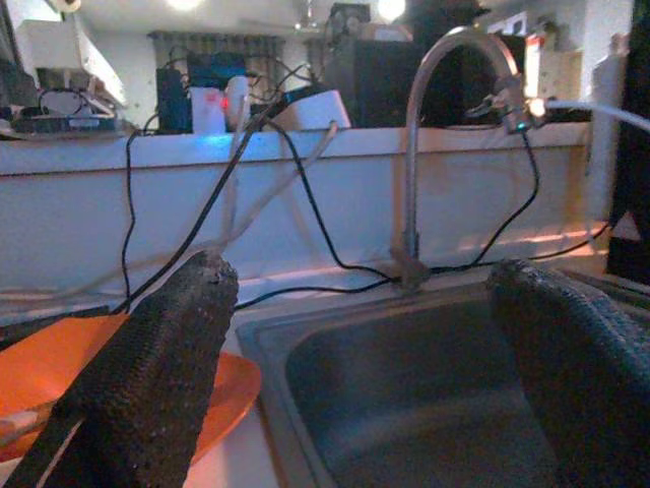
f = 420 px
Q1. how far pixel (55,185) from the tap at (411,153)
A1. 42.2 centimetres

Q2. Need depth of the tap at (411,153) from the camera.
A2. 53.2 centimetres

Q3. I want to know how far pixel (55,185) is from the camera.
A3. 44.8 centimetres

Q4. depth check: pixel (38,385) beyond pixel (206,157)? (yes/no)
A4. no

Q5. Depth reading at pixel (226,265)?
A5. 9.7 centimetres

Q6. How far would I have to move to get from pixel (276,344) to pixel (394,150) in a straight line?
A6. 29.8 centimetres

